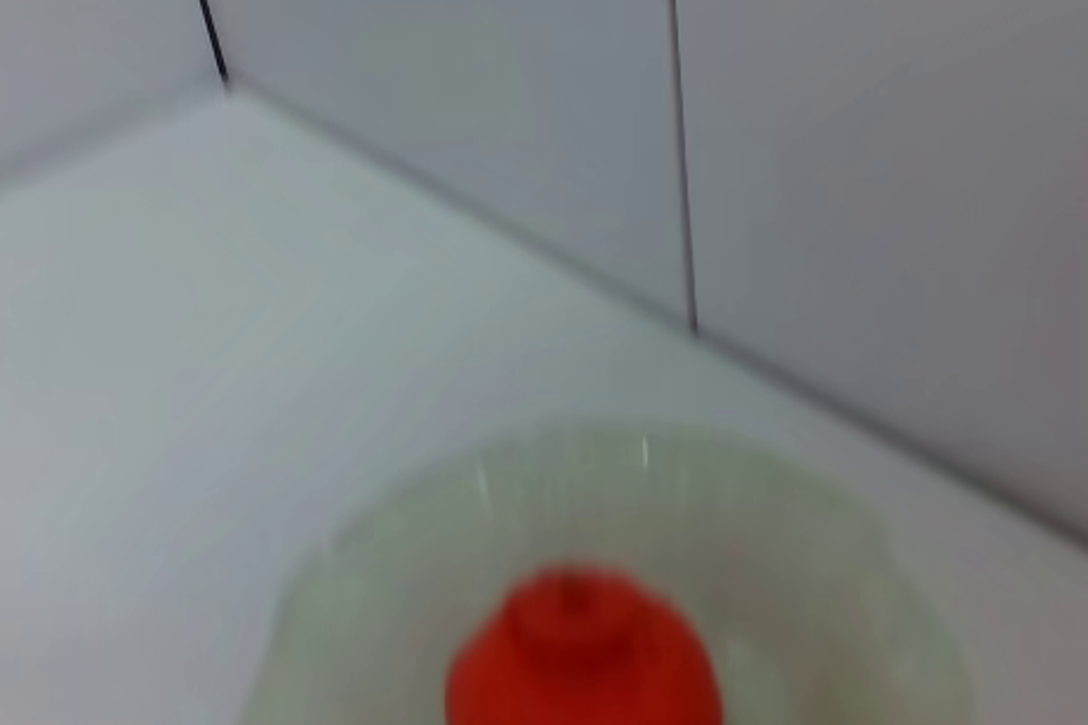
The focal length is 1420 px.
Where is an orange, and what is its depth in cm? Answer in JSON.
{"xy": [580, 695], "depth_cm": 42.8}
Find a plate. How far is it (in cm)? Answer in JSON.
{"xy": [356, 587], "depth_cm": 48.6}
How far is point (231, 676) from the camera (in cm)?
52.2
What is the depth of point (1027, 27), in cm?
43.1
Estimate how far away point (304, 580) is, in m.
0.478
